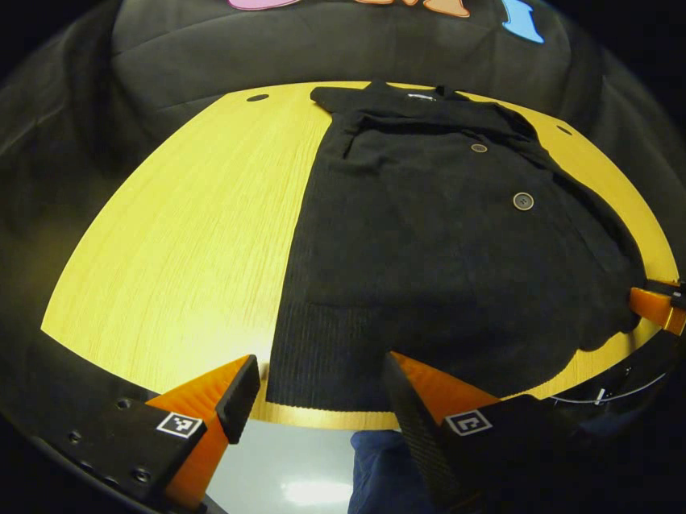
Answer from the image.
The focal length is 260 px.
Report the point-to-point distance between the desk at (185,250) and the spot at pixel (243,282). Report lengths in centimeters. If it isn't there, say "missing". Answer: 7.3cm
What's the camera depth reading for the spot at pixel (471,223)? Report lengths in centimeters. Answer: 19.6cm
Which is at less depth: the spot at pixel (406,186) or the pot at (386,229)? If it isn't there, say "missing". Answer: missing
Farther one, the spot at pixel (227,348) or the spot at pixel (430,188)? Answer: The spot at pixel (430,188)
